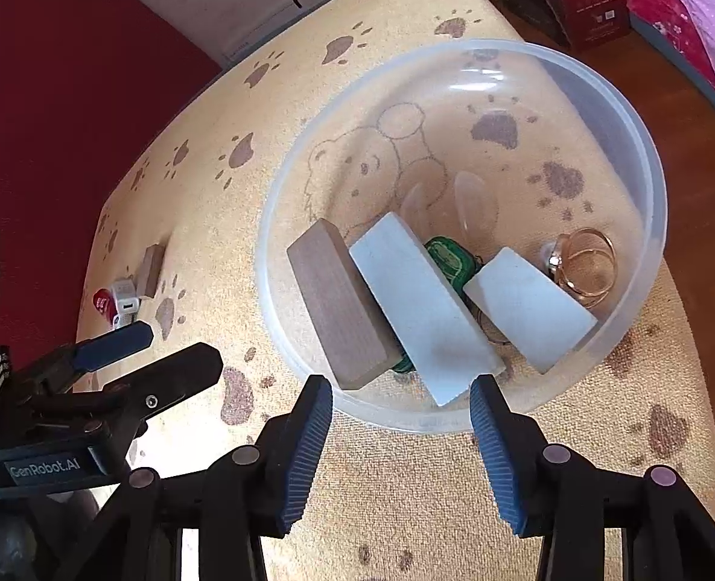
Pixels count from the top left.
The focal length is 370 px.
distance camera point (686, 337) About 0.117 metres from the camera.
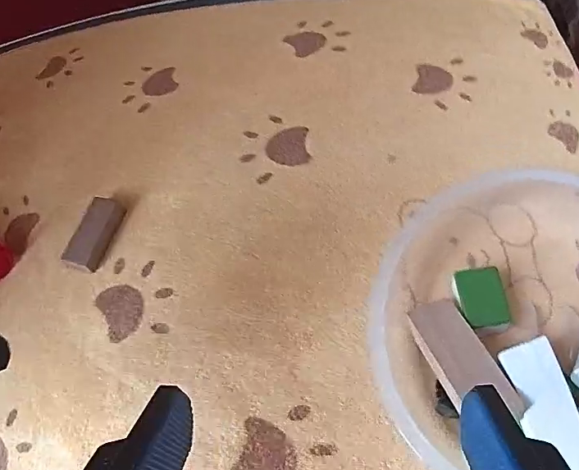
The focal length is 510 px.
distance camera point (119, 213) About 0.382 metres from the camera.
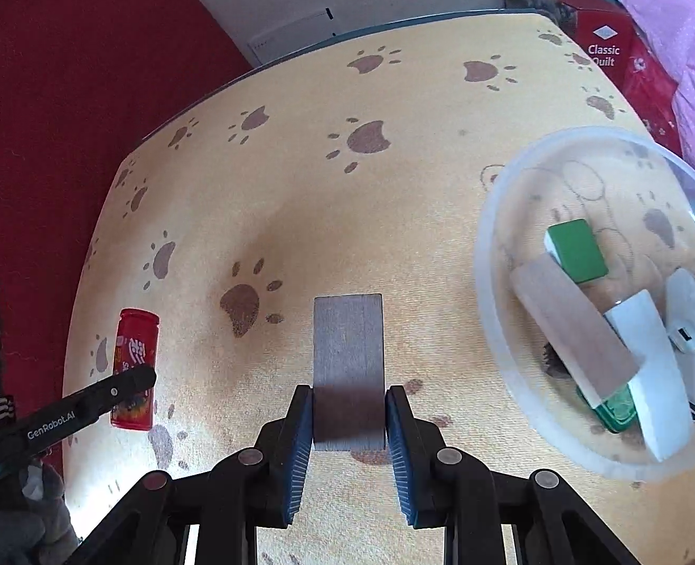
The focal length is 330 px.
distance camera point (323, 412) About 0.111 metres from the camera.
